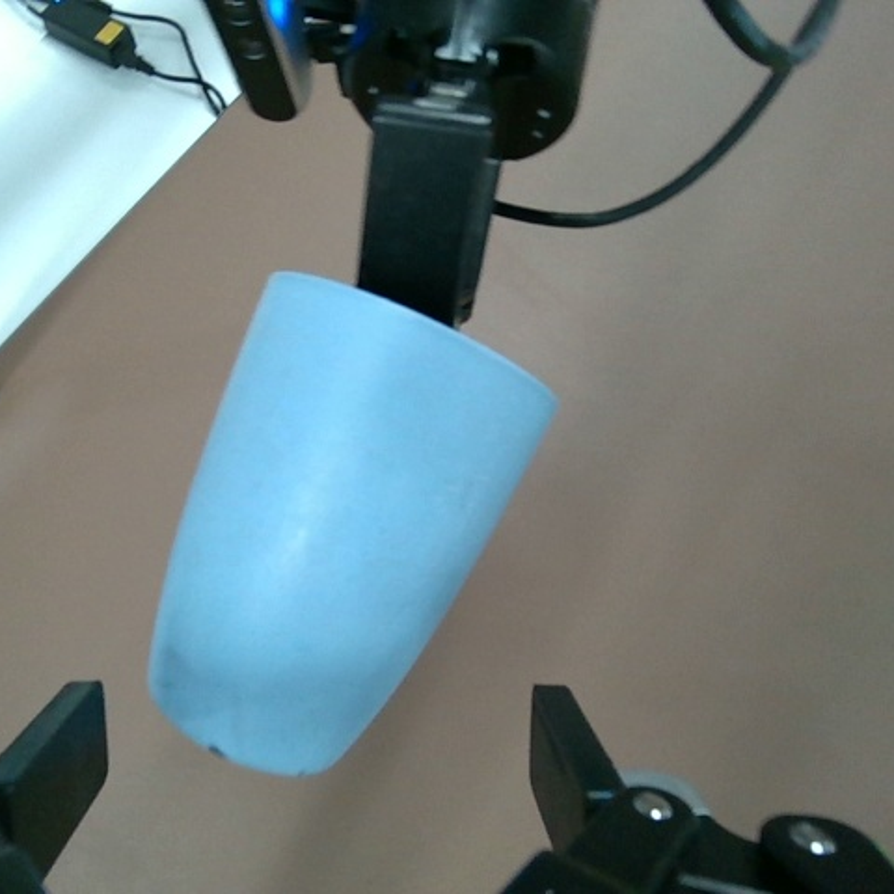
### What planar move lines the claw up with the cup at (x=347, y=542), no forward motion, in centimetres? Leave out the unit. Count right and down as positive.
(0.7, -4.2)

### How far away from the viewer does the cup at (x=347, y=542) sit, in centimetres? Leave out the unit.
16.4

